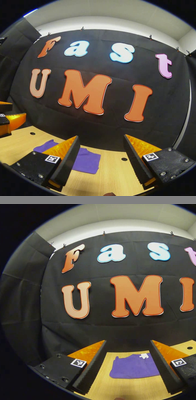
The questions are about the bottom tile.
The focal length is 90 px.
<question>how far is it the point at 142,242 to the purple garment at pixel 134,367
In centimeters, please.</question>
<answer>109.7 centimeters</answer>
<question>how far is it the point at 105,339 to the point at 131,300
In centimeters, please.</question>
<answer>41.7 centimeters</answer>
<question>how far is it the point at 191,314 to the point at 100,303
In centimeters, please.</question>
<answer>74.4 centimeters</answer>
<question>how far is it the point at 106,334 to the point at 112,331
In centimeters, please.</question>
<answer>6.3 centimeters</answer>
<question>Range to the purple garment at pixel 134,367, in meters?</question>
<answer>0.377 meters</answer>
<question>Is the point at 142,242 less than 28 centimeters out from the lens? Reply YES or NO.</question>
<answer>NO</answer>
